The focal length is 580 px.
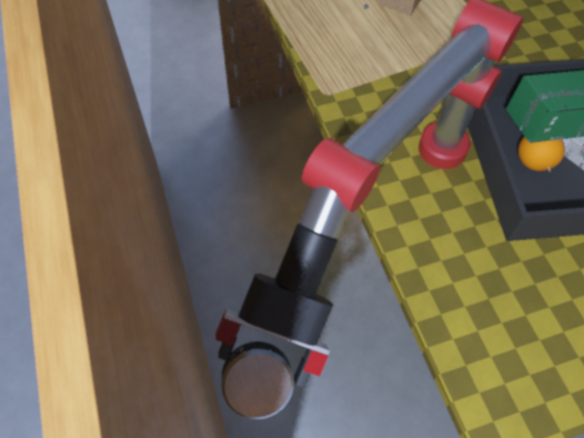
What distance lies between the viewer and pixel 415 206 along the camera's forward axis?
944 mm

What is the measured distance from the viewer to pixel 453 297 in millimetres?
866

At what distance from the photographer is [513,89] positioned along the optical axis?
1.050m

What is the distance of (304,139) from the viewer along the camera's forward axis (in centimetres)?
210.3

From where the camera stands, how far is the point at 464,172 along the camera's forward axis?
3.211ft

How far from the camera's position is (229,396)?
0.678 metres

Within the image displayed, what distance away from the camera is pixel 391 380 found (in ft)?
5.494

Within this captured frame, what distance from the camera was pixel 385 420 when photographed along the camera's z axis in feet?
5.315

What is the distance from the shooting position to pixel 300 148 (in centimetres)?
208.3
